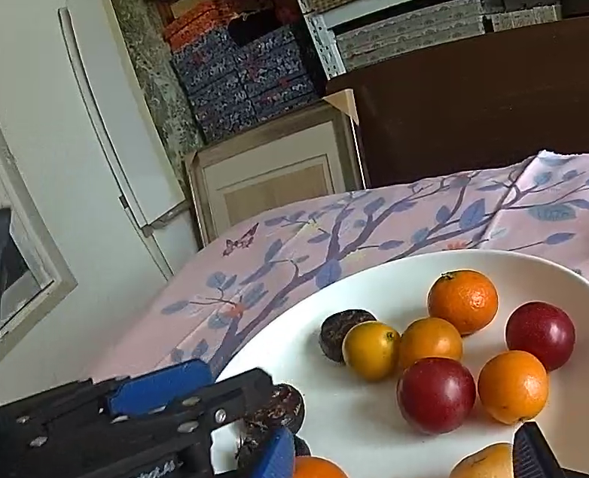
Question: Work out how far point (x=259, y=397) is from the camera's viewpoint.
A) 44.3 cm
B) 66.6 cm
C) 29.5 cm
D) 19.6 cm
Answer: D)

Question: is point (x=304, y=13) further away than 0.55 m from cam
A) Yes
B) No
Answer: A)

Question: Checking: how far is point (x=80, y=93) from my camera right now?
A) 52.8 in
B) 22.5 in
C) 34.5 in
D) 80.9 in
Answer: A)

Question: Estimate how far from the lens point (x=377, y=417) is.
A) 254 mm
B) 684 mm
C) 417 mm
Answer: A)

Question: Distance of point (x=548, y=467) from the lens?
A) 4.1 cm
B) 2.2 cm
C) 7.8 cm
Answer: C)

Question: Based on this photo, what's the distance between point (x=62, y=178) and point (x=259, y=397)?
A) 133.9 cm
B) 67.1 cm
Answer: A)

